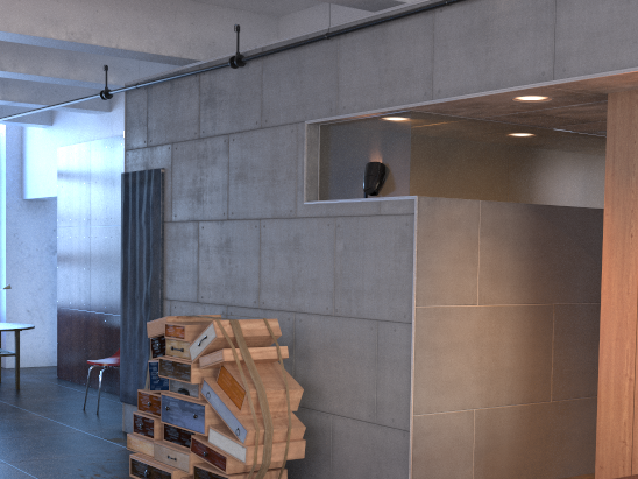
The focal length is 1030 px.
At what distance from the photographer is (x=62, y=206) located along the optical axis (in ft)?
46.6

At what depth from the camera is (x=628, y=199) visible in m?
5.77

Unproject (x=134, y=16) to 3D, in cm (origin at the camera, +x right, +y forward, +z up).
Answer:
(-156, 904, 188)

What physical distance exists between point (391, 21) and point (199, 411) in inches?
117

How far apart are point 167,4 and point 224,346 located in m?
3.50

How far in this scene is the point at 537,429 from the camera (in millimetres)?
7192

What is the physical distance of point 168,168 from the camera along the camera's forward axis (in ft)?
30.8

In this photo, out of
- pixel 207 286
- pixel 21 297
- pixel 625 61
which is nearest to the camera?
pixel 625 61

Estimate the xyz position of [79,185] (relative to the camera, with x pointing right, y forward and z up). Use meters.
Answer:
(-3.11, 13.72, 0.68)

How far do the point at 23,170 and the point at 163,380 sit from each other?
8.53m

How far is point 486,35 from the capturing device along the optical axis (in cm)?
607

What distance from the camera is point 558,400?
24.0 feet

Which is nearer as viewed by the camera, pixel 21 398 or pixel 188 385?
pixel 188 385

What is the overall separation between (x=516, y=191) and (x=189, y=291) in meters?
3.15

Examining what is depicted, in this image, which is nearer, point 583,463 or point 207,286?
point 583,463

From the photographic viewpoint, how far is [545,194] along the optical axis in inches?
296

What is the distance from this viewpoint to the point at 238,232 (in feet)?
27.4

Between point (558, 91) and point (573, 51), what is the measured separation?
0.42 m

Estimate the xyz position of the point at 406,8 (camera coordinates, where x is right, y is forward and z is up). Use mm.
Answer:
(562, 6674, 1460)

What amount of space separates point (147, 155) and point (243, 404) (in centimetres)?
356

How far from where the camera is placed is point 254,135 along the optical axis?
8179 mm

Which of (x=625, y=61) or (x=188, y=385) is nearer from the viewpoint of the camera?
(x=625, y=61)

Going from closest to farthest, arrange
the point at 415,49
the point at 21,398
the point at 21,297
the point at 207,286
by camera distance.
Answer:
the point at 415,49 → the point at 207,286 → the point at 21,398 → the point at 21,297
